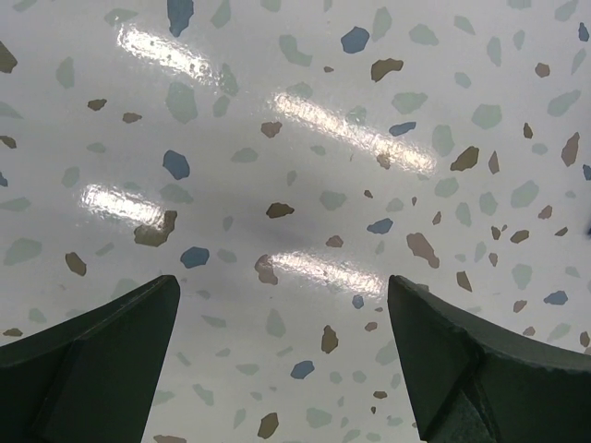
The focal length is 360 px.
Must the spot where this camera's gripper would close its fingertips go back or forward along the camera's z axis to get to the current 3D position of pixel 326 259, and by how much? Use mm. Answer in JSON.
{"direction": "forward", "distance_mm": 66}

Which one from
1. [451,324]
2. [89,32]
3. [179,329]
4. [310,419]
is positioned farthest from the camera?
[310,419]

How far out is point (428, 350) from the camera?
4.09 inches

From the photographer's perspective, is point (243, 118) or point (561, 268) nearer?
point (243, 118)

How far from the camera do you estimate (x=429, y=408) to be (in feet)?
0.34

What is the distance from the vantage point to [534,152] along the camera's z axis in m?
0.22

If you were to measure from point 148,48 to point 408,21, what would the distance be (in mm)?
134

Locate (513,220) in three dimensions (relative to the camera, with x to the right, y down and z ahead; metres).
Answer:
(0.137, -0.003, 0.231)

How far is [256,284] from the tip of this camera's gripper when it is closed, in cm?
6.5

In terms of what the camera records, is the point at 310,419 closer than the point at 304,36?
No

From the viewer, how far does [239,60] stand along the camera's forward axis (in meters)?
0.18

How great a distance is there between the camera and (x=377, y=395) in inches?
9.59

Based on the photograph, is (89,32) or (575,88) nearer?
(89,32)

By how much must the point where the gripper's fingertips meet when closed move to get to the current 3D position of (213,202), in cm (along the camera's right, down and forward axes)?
(-3.9, -3.6, 4.6)

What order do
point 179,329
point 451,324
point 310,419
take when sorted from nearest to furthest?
point 451,324
point 179,329
point 310,419

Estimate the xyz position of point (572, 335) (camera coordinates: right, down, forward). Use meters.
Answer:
(0.201, 0.082, 0.263)

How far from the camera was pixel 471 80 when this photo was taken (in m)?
0.20

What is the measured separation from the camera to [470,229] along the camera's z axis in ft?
0.74

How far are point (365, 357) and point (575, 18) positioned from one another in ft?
0.78

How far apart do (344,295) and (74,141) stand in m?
0.17

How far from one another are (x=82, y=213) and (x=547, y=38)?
0.28m

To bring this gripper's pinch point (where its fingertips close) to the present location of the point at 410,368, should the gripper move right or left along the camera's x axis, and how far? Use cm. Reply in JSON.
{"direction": "right", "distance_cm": 4.5}

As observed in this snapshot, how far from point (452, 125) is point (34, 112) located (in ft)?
0.72

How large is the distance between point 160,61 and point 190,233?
0.09 metres

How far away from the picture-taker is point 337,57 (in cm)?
18.8

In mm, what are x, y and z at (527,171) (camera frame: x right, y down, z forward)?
(142, -34, 224)

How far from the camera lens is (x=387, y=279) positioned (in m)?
0.22
